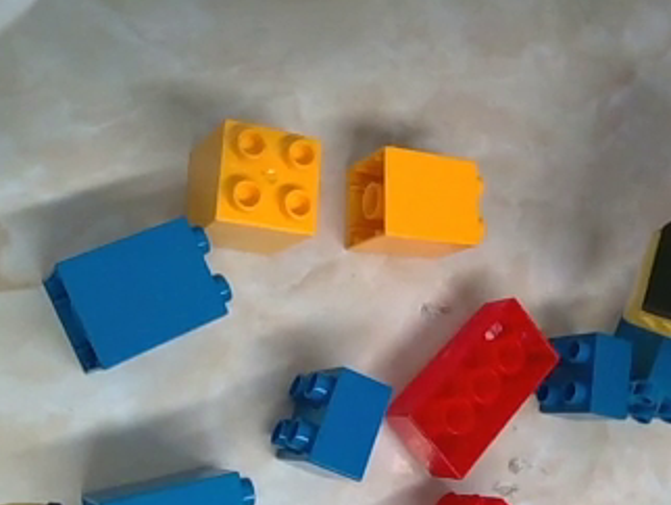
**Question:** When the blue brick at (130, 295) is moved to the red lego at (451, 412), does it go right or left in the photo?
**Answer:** right

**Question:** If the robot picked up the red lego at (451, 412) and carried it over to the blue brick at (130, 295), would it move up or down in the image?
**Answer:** up

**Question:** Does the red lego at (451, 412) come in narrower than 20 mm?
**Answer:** no

